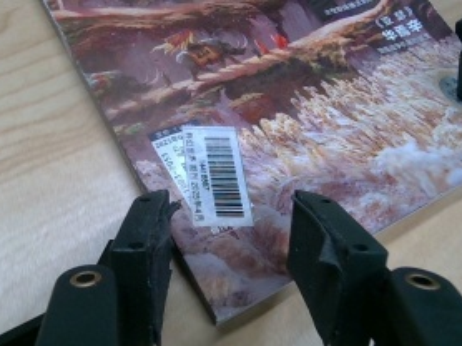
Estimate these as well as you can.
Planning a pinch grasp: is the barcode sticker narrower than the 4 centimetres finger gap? yes
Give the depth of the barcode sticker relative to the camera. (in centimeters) 10.4 centimetres
